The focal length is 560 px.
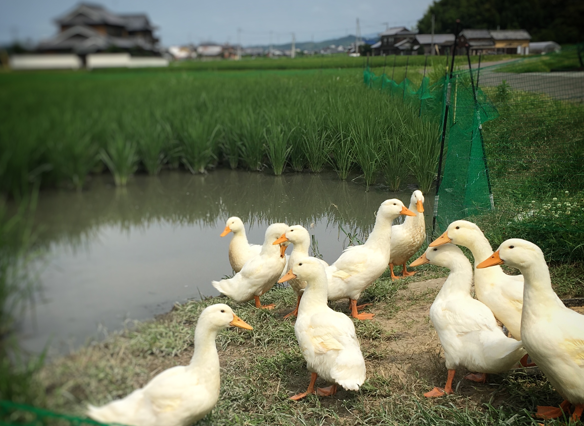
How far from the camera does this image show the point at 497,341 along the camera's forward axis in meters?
3.75

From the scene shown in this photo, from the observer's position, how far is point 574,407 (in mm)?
3700

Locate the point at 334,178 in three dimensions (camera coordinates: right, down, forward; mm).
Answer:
(353, -283, 4732)

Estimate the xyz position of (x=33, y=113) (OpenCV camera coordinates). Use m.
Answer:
(-0.93, -0.36, 2.02)

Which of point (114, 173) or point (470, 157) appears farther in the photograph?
point (470, 157)

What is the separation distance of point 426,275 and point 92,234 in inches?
176

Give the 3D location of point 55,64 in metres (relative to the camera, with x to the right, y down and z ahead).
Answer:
(-0.88, -0.55, 2.11)

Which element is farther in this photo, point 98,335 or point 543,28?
point 543,28

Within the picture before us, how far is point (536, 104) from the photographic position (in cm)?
509

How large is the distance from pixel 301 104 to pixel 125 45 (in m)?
1.99

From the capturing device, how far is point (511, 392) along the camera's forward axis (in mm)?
3953

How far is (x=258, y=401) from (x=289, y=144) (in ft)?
5.71

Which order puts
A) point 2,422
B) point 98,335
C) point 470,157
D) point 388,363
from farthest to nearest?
point 470,157
point 388,363
point 98,335
point 2,422

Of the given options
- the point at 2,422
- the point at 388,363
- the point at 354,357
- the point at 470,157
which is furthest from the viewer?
the point at 470,157

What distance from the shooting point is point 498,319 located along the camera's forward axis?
4405 millimetres

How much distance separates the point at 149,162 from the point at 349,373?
6.44ft

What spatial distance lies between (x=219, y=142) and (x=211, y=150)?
115mm

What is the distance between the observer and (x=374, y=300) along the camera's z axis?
17.8 feet

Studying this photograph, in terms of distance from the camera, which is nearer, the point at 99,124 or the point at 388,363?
the point at 99,124

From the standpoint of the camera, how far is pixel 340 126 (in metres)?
4.70

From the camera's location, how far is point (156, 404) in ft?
7.66

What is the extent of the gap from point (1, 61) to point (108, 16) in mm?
474

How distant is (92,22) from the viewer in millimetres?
2224
